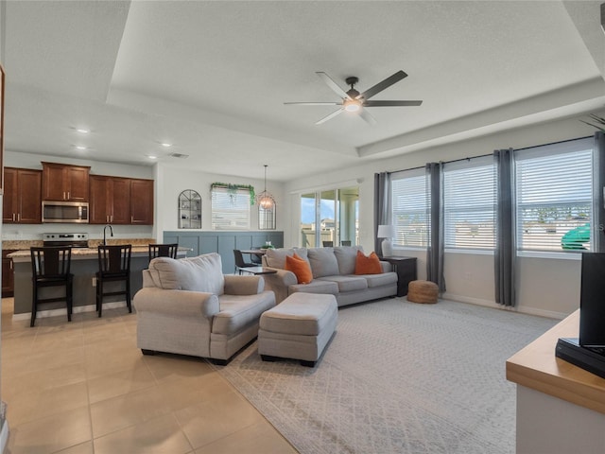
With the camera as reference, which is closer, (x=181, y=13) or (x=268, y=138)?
(x=181, y=13)

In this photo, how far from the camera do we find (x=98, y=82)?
10.5 feet

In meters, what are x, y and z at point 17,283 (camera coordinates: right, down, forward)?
(-3.65, 0.72, 4.00)

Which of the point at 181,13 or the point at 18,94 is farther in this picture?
the point at 18,94

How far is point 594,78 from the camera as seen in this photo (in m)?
3.45

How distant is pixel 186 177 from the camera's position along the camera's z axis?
765cm

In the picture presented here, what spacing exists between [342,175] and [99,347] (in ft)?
19.0

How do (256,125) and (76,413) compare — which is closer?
(76,413)

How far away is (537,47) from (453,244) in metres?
3.19

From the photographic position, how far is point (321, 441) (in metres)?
1.75

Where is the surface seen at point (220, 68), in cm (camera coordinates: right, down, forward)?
(-85, -165, 324)

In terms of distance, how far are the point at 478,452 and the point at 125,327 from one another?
148 inches

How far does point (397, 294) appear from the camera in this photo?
5.45 meters

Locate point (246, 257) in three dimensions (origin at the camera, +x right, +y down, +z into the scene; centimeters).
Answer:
(-148, 81, 820)

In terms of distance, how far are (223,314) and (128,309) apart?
2.64 m

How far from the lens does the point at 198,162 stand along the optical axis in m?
6.72

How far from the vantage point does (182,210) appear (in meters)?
7.61

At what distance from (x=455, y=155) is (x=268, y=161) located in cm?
358

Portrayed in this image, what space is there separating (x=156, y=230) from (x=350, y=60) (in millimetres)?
5464

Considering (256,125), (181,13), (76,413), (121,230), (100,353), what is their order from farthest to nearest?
(121,230)
(256,125)
(100,353)
(181,13)
(76,413)

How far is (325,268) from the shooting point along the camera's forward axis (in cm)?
505

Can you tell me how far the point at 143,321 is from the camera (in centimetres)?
289

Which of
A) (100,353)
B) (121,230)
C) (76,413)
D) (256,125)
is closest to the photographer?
(76,413)
